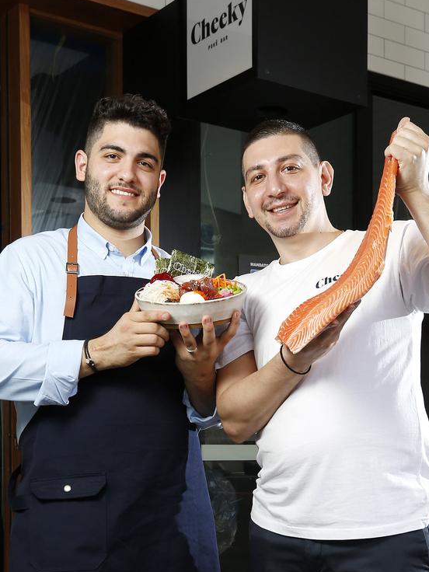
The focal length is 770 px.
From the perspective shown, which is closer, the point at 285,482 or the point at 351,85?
the point at 285,482

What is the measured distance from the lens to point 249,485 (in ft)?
10.9

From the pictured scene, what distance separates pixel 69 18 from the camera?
10.0ft

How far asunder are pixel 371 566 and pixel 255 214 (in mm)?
782

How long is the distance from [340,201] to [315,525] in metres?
2.50

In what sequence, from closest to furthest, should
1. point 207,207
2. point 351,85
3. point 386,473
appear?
point 386,473 < point 351,85 < point 207,207

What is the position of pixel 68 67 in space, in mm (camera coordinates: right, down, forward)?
(-583, -870, 3055)

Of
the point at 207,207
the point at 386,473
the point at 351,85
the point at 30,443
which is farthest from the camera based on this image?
the point at 207,207

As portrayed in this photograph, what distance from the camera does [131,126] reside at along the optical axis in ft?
6.07

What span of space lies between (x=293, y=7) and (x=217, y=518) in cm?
206

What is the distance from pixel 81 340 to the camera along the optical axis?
1.64m

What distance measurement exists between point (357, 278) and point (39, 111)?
1994 millimetres

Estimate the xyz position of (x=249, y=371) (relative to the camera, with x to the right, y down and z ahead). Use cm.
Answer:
(7, 18, 164)

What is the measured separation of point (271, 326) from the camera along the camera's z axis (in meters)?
1.61

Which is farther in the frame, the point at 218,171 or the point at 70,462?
the point at 218,171

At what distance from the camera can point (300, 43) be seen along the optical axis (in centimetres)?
260

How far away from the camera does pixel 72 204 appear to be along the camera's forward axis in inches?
118

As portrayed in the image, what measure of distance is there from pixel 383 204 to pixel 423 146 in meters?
0.13

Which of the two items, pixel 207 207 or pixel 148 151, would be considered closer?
pixel 148 151

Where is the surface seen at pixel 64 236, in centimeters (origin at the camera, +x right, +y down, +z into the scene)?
(-37, -12, 188)

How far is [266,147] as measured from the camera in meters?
1.74

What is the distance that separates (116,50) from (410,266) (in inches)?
79.8

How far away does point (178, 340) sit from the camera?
159 cm
